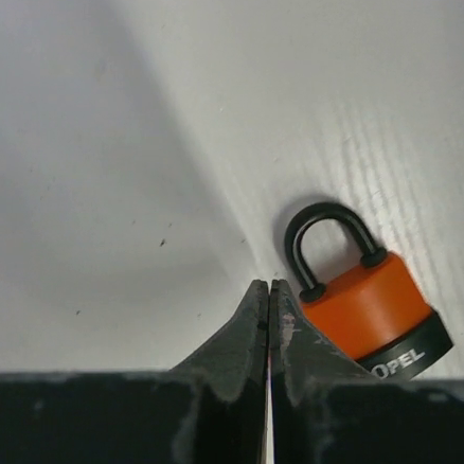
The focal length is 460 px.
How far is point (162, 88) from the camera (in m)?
0.16
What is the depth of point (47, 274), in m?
0.17
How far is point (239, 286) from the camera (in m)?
0.18
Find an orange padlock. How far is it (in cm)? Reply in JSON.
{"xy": [370, 309], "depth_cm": 16.1}
